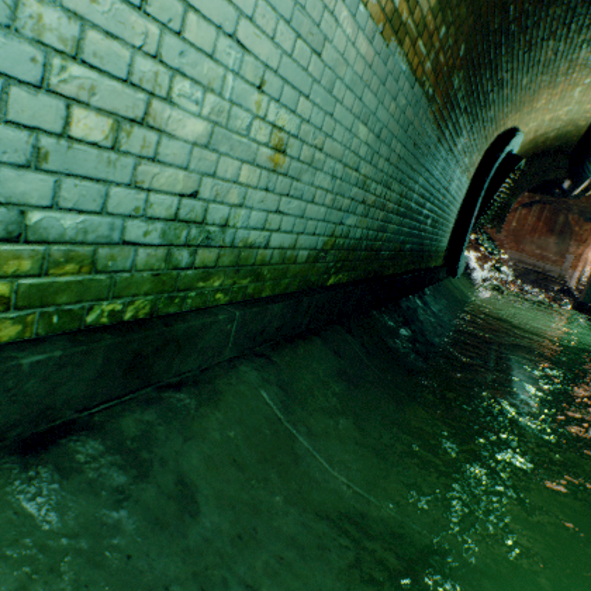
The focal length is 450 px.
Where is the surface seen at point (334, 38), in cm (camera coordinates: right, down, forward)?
(20, -122, 218)

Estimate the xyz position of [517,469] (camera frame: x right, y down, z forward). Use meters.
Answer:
(1.49, 1.17, 2.82)

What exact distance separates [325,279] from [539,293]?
26331 millimetres

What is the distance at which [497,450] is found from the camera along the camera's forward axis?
9.88 ft

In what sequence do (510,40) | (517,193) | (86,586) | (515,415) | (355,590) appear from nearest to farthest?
1. (86,586)
2. (355,590)
3. (515,415)
4. (510,40)
5. (517,193)

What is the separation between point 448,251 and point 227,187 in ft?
26.1

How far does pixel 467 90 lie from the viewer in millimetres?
5004

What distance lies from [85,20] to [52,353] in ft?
2.75

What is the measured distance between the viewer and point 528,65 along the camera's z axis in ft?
20.4

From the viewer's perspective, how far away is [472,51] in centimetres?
440

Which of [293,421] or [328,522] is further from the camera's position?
[293,421]

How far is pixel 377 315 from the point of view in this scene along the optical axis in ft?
13.3

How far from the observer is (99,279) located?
149 centimetres

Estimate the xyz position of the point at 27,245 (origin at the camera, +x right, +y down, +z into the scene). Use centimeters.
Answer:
(-67, -12, 125)

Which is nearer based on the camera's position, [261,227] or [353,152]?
[261,227]

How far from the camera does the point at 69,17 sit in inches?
45.0

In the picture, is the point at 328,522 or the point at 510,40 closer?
the point at 328,522

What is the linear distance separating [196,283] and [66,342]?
633 mm

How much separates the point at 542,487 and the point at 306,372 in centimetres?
172

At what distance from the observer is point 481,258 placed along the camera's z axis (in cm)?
1502

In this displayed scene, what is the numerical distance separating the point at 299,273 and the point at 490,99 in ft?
16.6

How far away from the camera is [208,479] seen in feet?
5.06

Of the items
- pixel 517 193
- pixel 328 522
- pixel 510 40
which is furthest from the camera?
pixel 517 193
